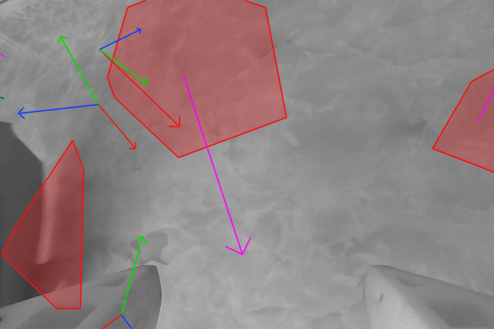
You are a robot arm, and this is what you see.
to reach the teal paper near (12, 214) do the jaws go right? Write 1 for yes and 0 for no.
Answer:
0
